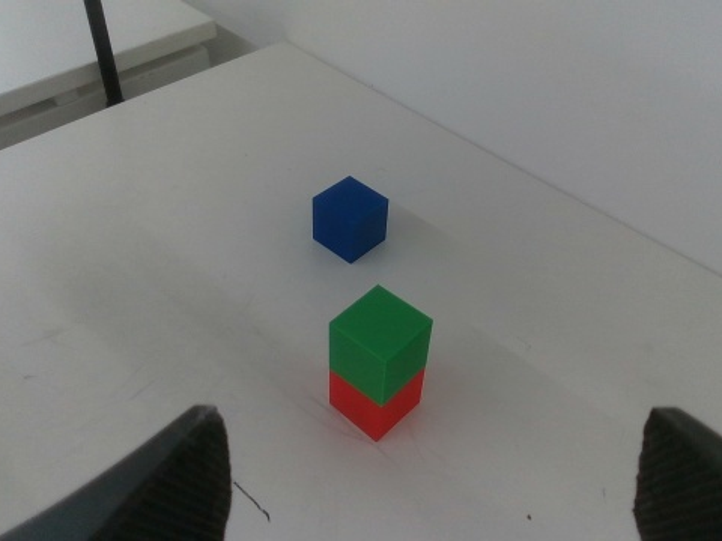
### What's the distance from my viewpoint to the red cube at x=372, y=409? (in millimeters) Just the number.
475

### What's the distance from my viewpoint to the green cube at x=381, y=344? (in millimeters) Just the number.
436

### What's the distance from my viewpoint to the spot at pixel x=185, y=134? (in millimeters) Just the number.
764

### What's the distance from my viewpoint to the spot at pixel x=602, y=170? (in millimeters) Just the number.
688

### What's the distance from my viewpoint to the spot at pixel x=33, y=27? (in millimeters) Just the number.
911

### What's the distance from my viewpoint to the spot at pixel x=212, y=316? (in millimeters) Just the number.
580

